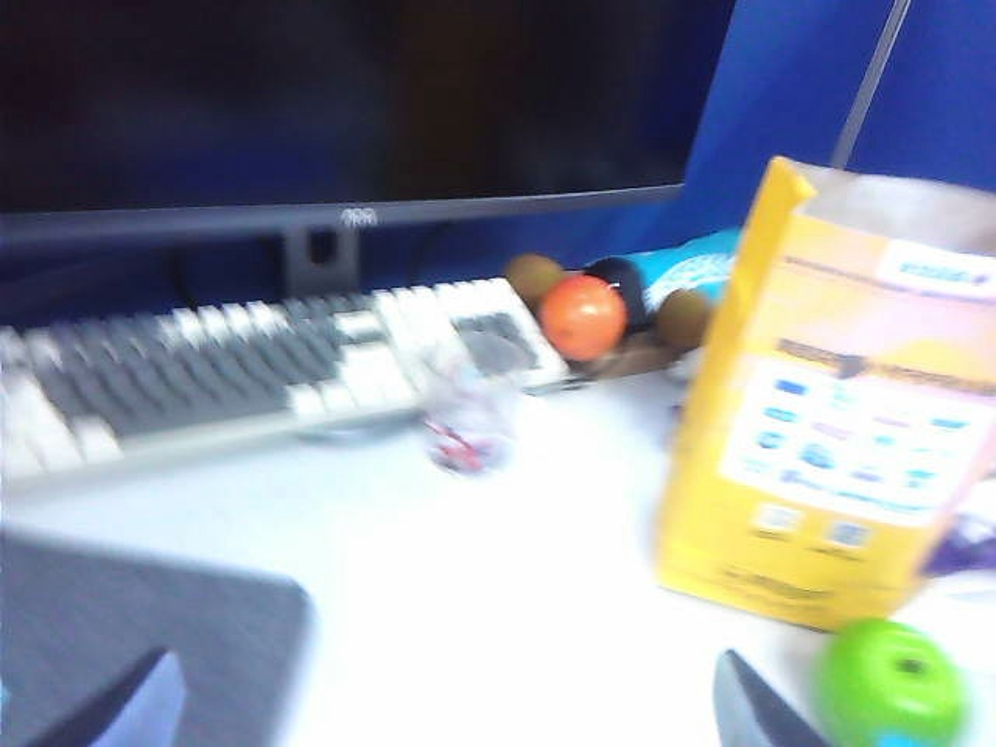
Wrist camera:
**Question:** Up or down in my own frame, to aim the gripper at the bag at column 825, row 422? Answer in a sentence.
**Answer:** For pointing at the bag at column 825, row 422, the required vertical shift in the gripper's frame is down.

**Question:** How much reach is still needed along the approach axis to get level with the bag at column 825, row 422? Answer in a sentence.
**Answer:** To be level with the bag, the gripper must still advance 25.9cm.

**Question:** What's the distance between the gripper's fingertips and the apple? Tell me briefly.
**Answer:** Straight-line range from the fingertips to the apple: 37.4cm.

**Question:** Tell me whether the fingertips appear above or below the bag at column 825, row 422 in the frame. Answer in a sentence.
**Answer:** In the frame, the fingertips are below the bag at column 825, row 422.

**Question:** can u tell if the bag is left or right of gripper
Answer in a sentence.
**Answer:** Compared with the jaws, the bag is off to the right.

